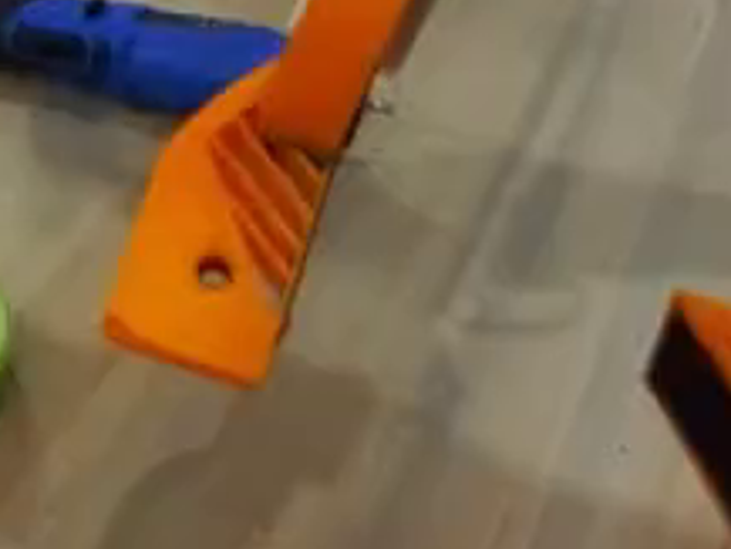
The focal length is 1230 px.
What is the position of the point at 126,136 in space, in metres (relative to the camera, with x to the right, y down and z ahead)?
(-0.107, -0.063, 0.547)

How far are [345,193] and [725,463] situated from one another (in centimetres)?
38.8

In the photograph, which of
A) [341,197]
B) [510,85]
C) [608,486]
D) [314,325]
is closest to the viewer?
[608,486]

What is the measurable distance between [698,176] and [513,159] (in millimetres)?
84

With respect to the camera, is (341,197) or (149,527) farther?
(341,197)

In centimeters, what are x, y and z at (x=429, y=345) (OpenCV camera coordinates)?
(2.2, 2.6, 46.9)

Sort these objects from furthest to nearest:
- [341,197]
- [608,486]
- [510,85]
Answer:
[510,85], [341,197], [608,486]

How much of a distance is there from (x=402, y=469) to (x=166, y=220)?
0.534ft

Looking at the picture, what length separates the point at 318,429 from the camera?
420 millimetres

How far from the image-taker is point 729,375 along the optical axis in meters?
0.162

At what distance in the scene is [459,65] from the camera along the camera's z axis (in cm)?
65.8

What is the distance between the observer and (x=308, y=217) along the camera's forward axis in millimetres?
290

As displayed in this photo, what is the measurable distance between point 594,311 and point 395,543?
0.157 meters

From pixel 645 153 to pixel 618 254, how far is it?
9.2 centimetres

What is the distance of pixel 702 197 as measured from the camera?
0.591 m

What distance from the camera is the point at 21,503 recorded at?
365 mm

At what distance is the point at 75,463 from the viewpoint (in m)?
0.384

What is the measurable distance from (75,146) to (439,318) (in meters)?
0.177

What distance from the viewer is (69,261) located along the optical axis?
1.531 feet

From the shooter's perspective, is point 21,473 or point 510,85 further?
point 510,85

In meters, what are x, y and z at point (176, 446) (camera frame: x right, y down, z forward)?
(-0.061, 0.056, 0.400)

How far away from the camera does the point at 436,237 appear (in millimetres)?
528
